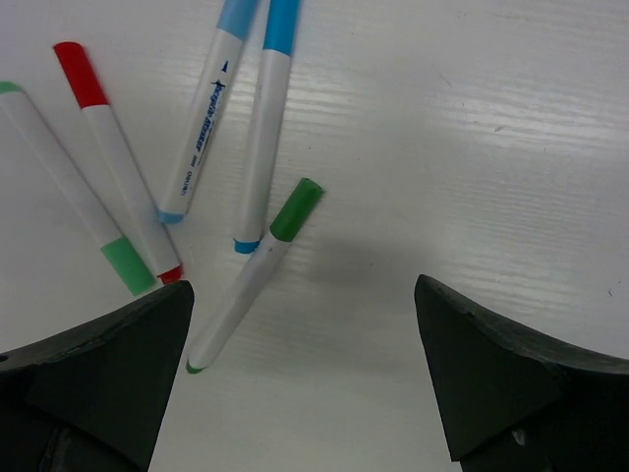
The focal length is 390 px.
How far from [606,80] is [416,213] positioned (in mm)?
94

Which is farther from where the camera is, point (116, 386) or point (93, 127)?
point (93, 127)

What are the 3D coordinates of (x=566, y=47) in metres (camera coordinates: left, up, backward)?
(-0.103, 0.078, -0.157)

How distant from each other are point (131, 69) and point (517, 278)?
207mm

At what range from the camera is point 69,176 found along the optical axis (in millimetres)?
194

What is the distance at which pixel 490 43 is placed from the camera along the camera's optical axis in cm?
16.0

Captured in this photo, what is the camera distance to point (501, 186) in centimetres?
17.3

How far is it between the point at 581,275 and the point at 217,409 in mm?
201

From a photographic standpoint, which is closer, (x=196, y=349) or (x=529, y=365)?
(x=529, y=365)

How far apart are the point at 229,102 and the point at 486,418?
0.521 ft

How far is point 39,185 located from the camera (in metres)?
0.20

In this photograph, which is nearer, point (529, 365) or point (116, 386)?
point (529, 365)

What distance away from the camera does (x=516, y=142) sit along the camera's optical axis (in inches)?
6.62

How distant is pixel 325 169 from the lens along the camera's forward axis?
181mm

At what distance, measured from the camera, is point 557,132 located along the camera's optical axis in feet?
0.54

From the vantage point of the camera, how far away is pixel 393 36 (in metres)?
0.16

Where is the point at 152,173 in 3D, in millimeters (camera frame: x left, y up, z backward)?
(81, 32, -192)

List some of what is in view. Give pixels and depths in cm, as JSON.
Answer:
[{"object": "red pen", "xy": [119, 158], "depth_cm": 18.8}, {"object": "light green pen", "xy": [69, 188], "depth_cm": 19.4}, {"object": "dark green pen", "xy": [251, 280], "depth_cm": 19.8}]
